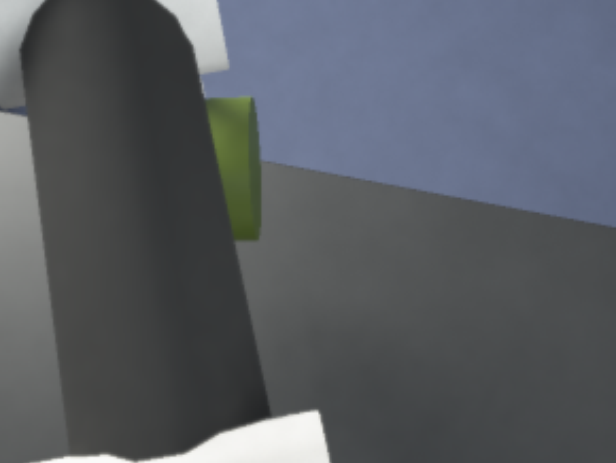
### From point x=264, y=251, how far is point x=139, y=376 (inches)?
21.1 inches.

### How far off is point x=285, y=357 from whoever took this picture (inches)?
35.2 inches.

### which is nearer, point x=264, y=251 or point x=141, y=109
Point x=141, y=109.

